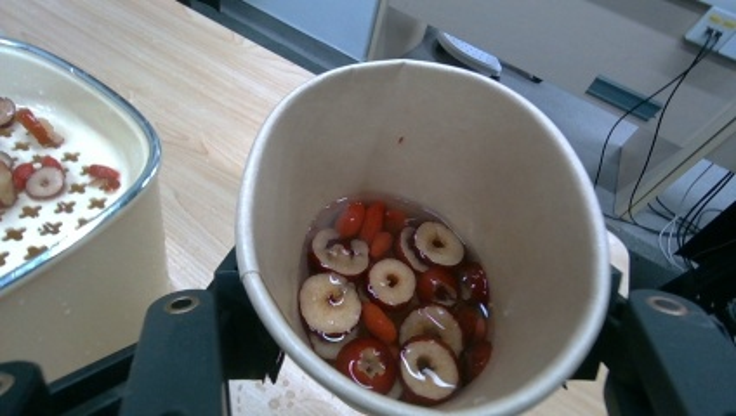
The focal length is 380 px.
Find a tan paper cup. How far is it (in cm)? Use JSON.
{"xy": [412, 130], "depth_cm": 12.2}
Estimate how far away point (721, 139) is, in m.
1.133
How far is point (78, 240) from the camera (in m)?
0.121
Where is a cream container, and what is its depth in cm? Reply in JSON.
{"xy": [82, 255], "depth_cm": 12.6}
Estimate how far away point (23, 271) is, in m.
0.110
